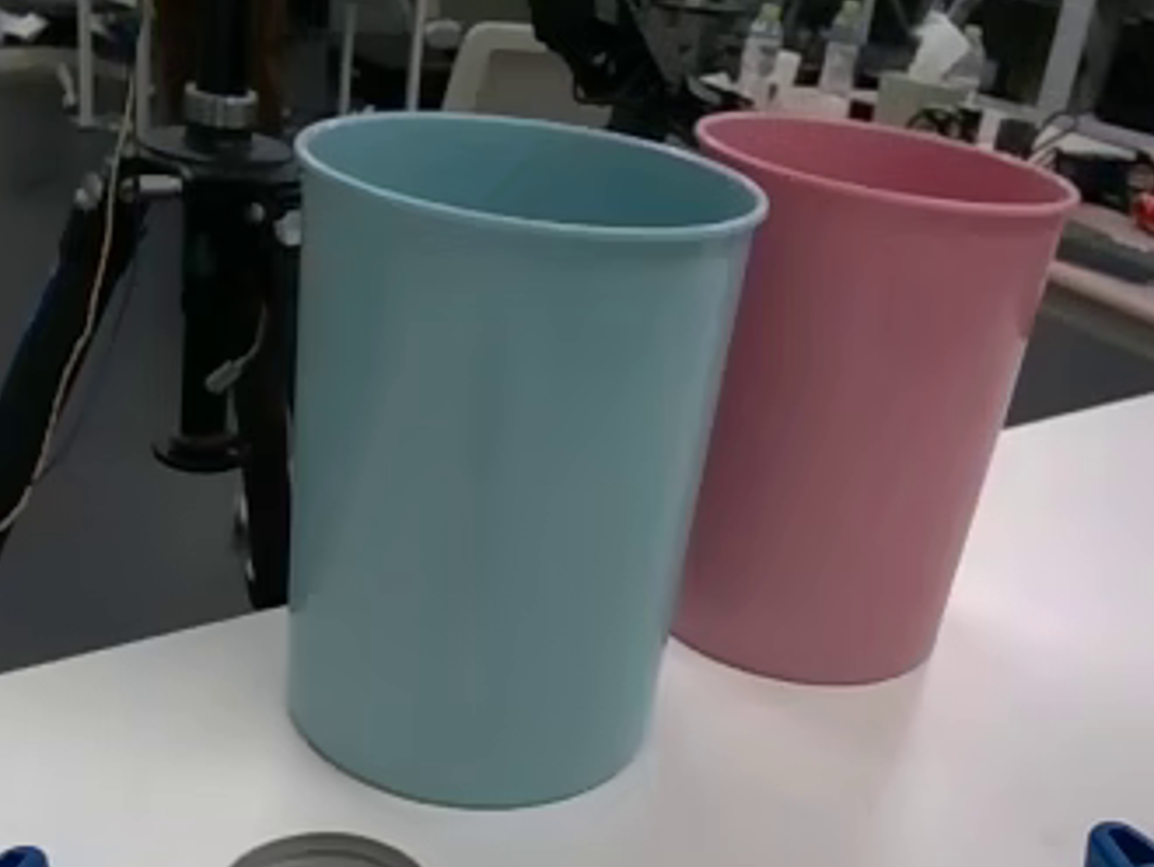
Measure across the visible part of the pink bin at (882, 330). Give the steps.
Actual span: about 26.6 cm
Opposite edges: (801, 681), (893, 129)
Span in the image = sqrt((893 - 801)^2 + (681 - 129)^2) = 560 px
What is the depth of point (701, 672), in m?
0.61
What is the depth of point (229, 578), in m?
2.32
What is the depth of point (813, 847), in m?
0.51
